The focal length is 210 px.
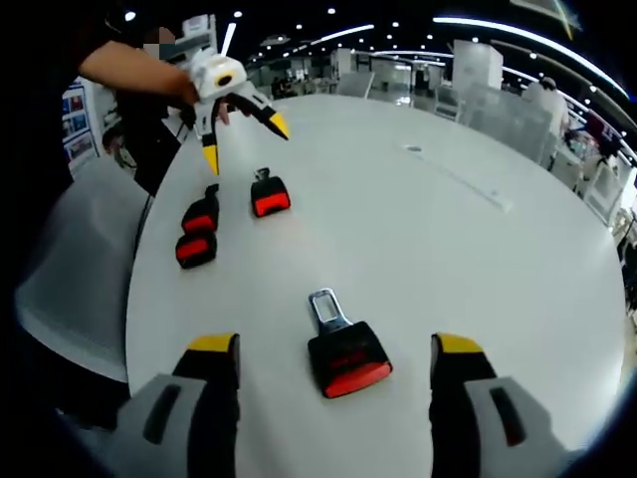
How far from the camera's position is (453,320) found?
0.530ft

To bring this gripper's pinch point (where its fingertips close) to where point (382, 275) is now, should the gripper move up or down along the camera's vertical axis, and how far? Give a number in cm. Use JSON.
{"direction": "up", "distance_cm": 3.1}

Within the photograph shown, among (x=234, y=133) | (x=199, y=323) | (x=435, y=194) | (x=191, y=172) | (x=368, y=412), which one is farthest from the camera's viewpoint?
(x=234, y=133)

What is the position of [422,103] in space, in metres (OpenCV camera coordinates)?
(2.398, -3.495, 3.937)

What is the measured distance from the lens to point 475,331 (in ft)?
0.49

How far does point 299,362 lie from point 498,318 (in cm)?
20.0

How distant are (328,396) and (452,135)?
783 mm

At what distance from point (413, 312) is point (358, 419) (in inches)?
4.14

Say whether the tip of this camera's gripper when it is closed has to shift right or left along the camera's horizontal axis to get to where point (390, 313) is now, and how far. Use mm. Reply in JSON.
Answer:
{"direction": "right", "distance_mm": 54}

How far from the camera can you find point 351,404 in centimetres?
12.2

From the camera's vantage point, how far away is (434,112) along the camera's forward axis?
2.28 m

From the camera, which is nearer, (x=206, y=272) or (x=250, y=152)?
(x=206, y=272)

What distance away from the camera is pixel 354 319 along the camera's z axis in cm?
17.3

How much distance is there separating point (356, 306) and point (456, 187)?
29.6 cm

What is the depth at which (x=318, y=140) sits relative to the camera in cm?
48.8

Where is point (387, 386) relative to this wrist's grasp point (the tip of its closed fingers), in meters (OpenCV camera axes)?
(0.044, 0.047, 0.004)

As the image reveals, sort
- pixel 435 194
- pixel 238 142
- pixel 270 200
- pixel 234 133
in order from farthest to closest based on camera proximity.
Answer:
1. pixel 234 133
2. pixel 238 142
3. pixel 435 194
4. pixel 270 200

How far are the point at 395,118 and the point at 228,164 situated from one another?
2.080 ft

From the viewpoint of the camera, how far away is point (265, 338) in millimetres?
163

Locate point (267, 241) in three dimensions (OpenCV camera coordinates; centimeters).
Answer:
(-6.9, -0.4, 24.3)

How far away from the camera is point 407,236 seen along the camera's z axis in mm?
239

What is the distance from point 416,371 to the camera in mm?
135

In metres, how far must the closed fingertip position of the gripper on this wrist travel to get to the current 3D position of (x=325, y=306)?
0.06

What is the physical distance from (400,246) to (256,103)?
29.7 cm

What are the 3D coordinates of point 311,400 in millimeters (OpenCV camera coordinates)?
(-11, 117, 126)

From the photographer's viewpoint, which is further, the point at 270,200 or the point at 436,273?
the point at 270,200

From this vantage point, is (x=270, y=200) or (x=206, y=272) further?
(x=270, y=200)
